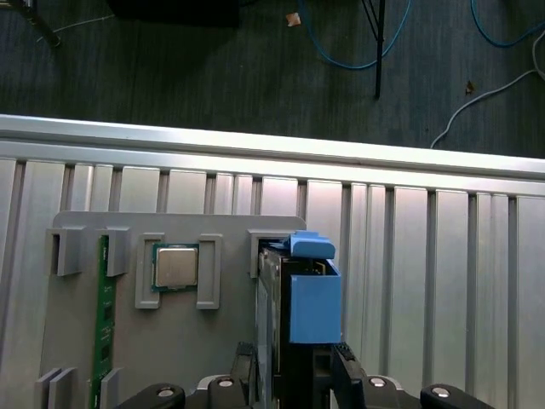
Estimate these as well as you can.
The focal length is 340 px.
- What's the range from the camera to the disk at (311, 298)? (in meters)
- about 0.123 m
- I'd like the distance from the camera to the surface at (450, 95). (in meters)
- about 1.205 m
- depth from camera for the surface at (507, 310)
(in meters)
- about 0.302 m
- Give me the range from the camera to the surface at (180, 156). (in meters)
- about 0.289 m
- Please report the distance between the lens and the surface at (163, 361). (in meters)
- about 0.267 m
